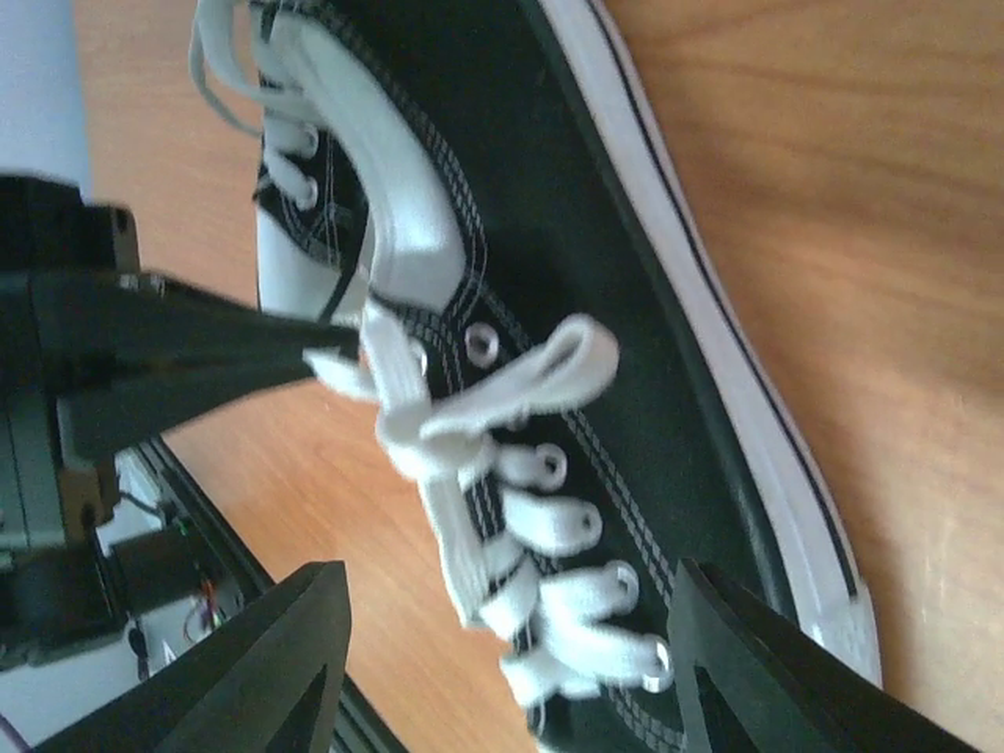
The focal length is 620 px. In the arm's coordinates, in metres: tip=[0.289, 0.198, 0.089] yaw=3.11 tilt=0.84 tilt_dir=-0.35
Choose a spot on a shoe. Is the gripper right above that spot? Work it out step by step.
Shoe: pixel (587, 422)
Going straight down, the gripper lands at: (687, 502)
Error right in the image ≈ -0.027 m
Error up in the image ≈ 0.011 m
Image right, in the arm's axes = (cos(yaw), sin(yaw)) = (cos(3.11), sin(3.11)) = (-1.000, 0.032)
Image up, in the arm's axes = (-sin(yaw), cos(yaw)) = (-0.032, -1.000)
Move = error right × image right + error up × image up = -0.027 × (-1.000, 0.032) + 0.011 × (-0.032, -1.000) = (0.027, -0.012) m
Goal = tip + move = (0.289, 0.198) + (0.027, -0.012) = (0.316, 0.186) m
Length of the move = √(0.027² + (-0.012)²) = 0.030 m
Lined up (within 0.02 m)? 0.030 ≥ 0.02, so no
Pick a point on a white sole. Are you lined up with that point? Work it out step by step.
White sole: pixel (838, 618)
Going straight down, the gripper lands at: (687, 502)
Error right in the image ≈ 0.028 m
Error up in the image ≈ -0.020 m
Image right, in the arm's axes = (cos(yaw), sin(yaw)) = (cos(3.11), sin(3.11)) = (-1.000, 0.032)
Image up, in the arm's axes = (-sin(yaw), cos(yaw)) = (-0.032, -1.000)
Move = error right × image right + error up × image up = 0.028 × (-1.000, 0.032) + (-0.020) × (-0.032, -1.000) = (-0.027, 0.021) m
Goal = tip + move = (0.289, 0.198) + (-0.027, 0.021) = (0.262, 0.219) m
Length of the move = √((-0.027)² + 0.021²) = 0.034 m
Lined up (within 0.02 m)? 0.034 ≥ 0.02, so no
